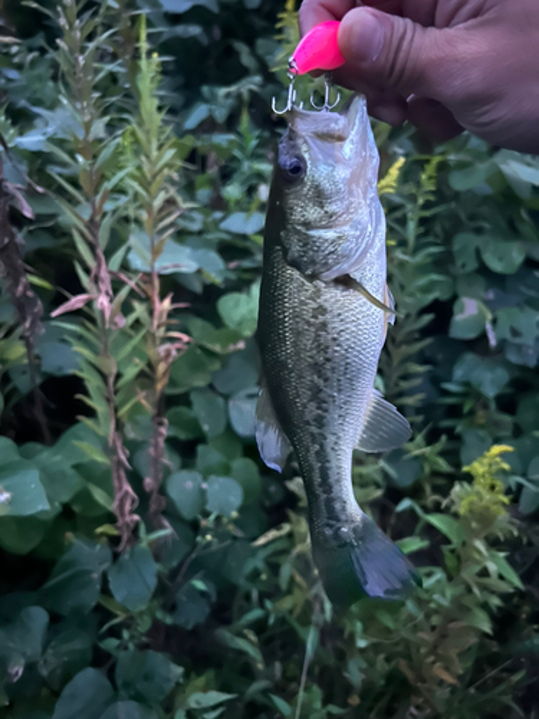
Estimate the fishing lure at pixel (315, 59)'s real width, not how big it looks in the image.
17 mm
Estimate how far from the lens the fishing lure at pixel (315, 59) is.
284 mm
